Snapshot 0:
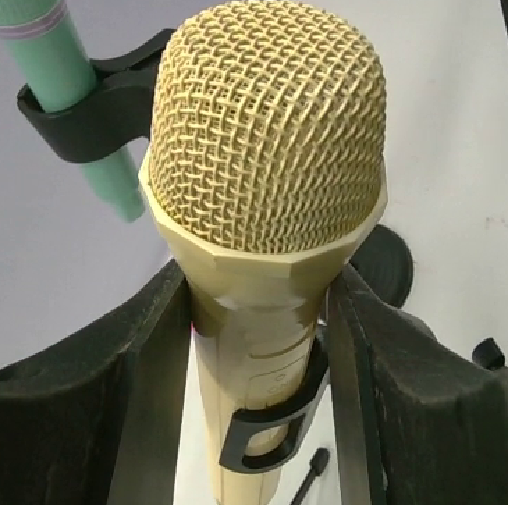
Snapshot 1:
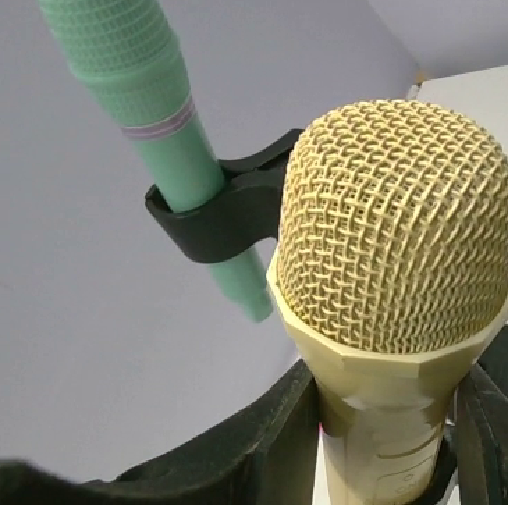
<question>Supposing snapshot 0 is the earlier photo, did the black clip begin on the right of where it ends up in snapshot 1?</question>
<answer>no</answer>
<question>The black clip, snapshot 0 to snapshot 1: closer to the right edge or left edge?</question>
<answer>right edge</answer>
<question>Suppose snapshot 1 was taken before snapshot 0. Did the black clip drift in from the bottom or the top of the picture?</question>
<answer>the bottom</answer>
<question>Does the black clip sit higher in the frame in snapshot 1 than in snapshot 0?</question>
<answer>no</answer>
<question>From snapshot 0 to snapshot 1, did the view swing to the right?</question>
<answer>no</answer>
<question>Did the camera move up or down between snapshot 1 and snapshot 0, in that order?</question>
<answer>down</answer>
